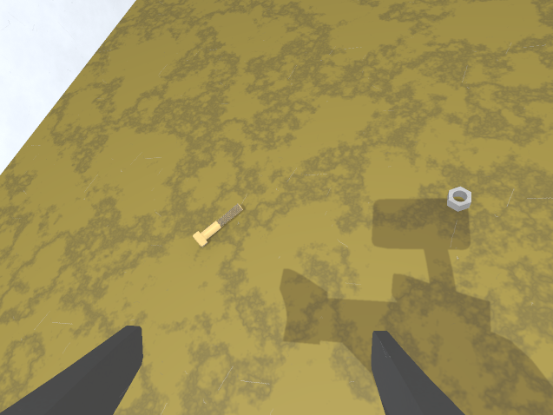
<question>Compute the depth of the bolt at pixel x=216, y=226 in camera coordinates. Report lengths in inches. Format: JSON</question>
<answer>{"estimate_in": 12.7}</answer>
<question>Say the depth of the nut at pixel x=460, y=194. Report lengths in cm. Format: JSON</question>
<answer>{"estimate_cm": 29.1}</answer>
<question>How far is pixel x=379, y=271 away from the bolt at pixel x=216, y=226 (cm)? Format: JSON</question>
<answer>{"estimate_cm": 14.1}</answer>
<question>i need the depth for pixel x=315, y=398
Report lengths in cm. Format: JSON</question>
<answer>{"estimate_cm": 24.4}</answer>
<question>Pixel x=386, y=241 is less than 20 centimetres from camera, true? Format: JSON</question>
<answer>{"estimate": false}</answer>
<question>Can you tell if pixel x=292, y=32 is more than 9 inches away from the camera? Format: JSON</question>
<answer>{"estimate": true}</answer>
